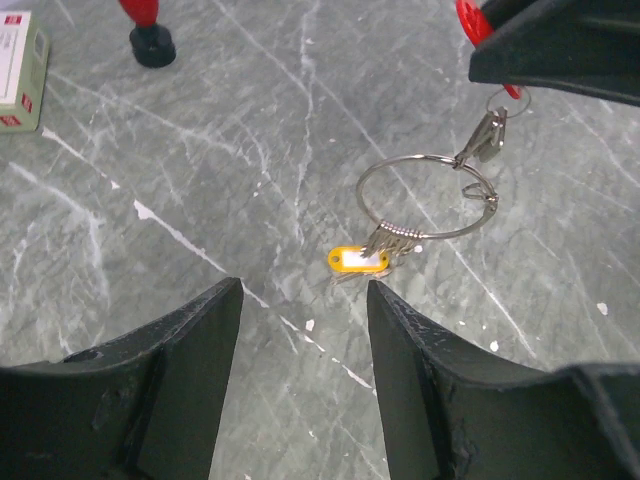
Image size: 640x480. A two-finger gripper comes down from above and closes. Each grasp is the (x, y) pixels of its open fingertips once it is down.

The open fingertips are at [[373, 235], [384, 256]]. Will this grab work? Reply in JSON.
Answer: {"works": false, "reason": "too_narrow"}

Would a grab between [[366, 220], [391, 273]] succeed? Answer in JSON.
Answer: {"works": true}

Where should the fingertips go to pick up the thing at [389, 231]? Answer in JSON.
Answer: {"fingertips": [[362, 218], [401, 268]]}

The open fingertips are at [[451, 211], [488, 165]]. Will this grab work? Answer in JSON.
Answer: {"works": true}

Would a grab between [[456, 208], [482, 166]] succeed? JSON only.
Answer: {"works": true}

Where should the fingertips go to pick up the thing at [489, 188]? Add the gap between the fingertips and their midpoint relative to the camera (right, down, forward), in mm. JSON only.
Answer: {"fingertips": [[447, 176], [510, 211]], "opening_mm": 64, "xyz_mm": [145, -44, 355]}

